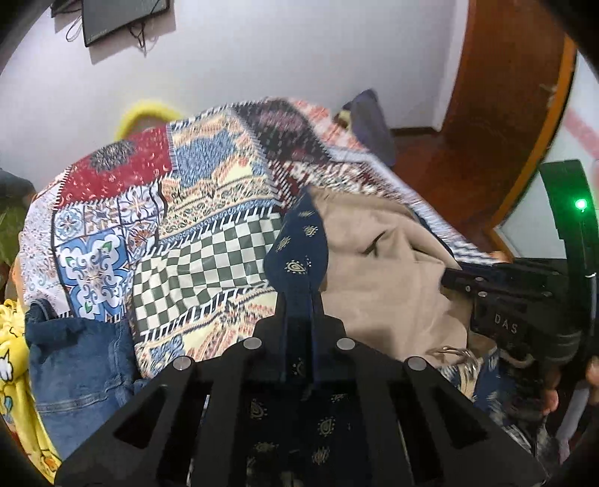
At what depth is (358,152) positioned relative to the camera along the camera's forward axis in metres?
0.445

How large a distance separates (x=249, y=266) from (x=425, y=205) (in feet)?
1.055

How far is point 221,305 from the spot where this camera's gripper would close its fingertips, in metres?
0.103

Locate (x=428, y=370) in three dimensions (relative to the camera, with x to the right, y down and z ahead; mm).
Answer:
(42, 42, 58)

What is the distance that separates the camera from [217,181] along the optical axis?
280mm

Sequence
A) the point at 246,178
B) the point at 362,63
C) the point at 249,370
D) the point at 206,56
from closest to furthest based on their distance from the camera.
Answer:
1. the point at 249,370
2. the point at 246,178
3. the point at 206,56
4. the point at 362,63

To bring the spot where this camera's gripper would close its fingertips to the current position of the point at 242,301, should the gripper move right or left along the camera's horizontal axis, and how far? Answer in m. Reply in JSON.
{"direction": "left", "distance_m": 0.052}

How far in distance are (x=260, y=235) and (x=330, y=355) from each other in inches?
7.88

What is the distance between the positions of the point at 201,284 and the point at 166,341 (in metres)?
0.071

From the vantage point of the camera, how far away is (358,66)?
1024 millimetres

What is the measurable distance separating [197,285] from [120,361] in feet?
0.483

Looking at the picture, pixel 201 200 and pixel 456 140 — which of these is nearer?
pixel 201 200

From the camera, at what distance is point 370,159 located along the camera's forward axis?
43.8cm

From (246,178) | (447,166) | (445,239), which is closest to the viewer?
(246,178)

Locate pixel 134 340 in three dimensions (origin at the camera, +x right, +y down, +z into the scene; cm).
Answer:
(-18.2, 10.9, 18.6)

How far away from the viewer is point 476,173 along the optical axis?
4.342 feet

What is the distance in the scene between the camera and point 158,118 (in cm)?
82.4

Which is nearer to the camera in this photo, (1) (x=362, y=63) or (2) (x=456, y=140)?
(1) (x=362, y=63)

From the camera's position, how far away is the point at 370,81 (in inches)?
44.20

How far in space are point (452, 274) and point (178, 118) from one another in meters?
1.191

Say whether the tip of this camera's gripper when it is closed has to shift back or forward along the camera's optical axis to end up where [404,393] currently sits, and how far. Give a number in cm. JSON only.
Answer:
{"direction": "back", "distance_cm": 7.4}

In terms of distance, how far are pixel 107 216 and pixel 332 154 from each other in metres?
0.400

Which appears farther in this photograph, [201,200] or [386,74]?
[386,74]

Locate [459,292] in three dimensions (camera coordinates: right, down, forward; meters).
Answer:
(0.136, 0.043, 0.159)

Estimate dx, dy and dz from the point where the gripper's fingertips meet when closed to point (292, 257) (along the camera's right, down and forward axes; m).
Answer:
(-0.005, -0.025, 0.015)

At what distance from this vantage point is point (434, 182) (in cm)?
120.4

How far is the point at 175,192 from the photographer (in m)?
0.303
